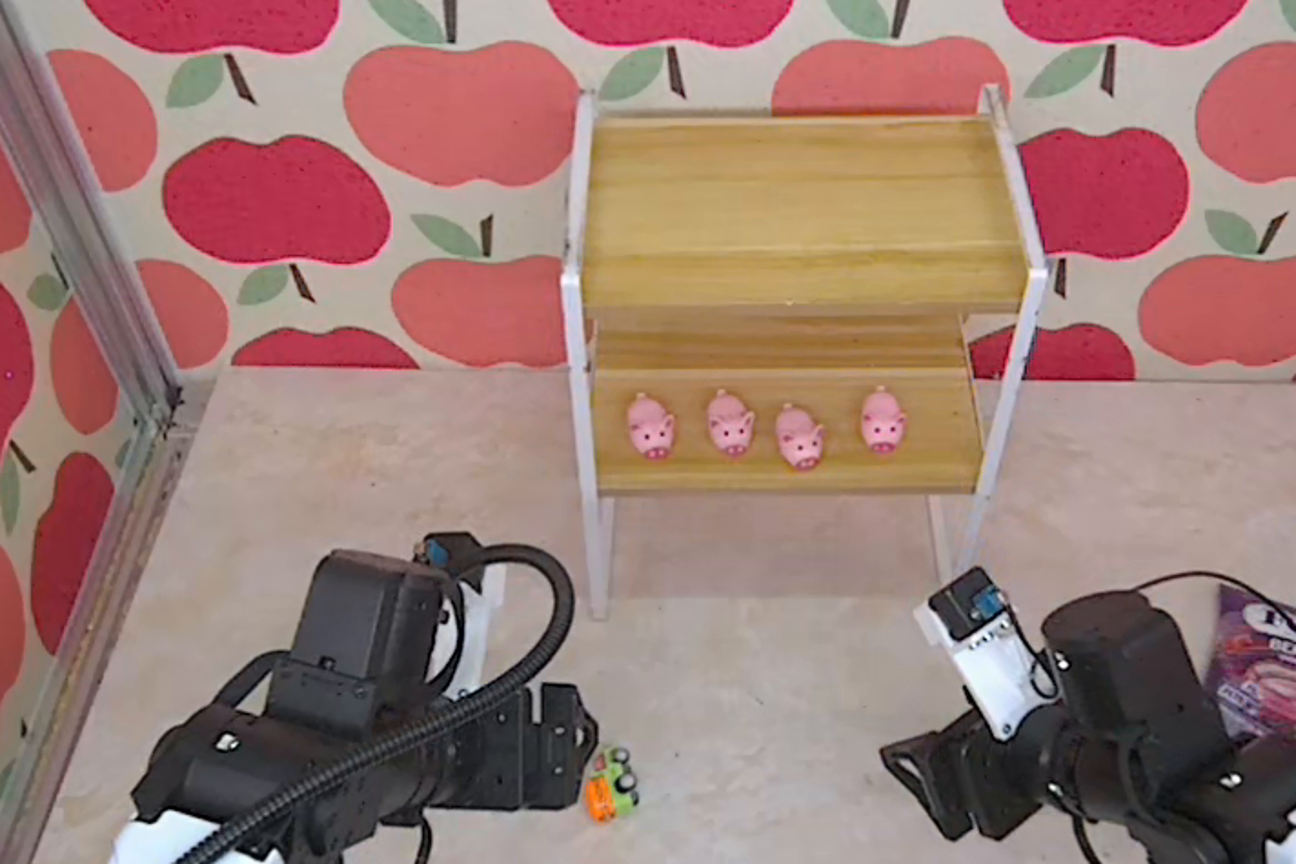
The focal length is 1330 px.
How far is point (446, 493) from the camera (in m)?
1.165
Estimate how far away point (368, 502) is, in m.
1.157
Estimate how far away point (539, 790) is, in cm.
71.2
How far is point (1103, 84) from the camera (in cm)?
105.0
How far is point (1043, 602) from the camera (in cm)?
108.8
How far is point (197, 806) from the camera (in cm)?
52.4
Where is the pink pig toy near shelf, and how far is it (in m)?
(883, 419), 0.963 m
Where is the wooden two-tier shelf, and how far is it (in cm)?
(810, 301), 82.3 cm
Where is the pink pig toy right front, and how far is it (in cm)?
(729, 422), 95.9 cm
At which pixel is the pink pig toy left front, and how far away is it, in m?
(648, 426), 0.958 m
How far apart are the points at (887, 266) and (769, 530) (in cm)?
33.8
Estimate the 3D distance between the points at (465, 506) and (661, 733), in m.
0.291
